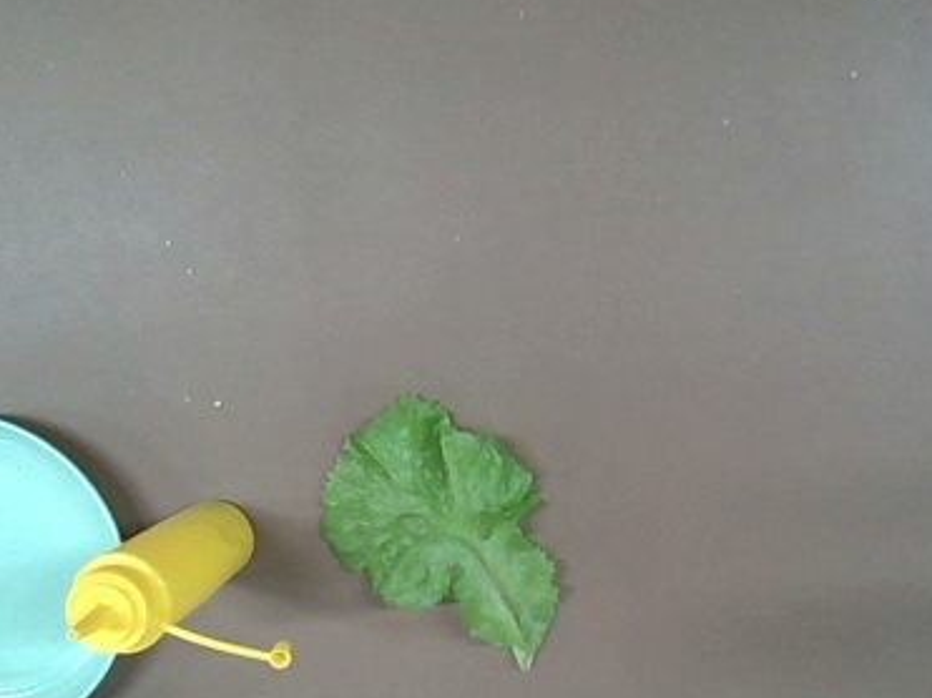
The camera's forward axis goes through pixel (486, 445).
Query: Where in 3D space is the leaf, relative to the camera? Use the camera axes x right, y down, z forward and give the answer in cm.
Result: (-3.4, 3.0, 55.6)
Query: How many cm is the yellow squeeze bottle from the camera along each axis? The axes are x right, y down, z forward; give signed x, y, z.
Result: (-15.6, 6.7, 42.8)
